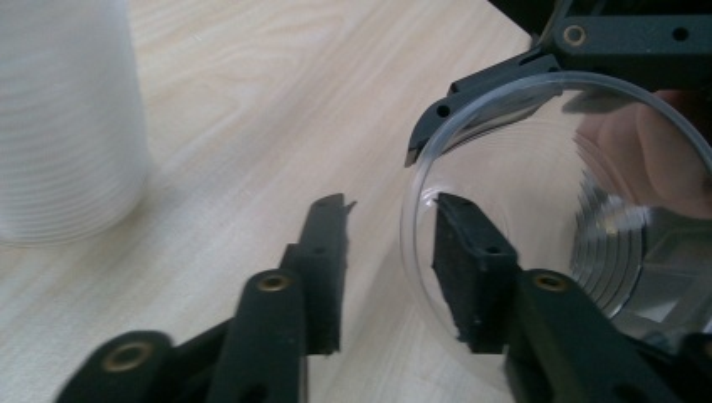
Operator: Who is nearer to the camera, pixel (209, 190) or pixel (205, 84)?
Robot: pixel (209, 190)
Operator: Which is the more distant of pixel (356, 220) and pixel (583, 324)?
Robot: pixel (356, 220)
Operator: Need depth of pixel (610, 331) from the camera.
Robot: 0.057 meters
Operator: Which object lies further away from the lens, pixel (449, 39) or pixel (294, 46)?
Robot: pixel (449, 39)
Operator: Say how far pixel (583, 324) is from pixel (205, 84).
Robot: 0.207 meters
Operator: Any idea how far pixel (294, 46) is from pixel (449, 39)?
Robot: 0.156 meters
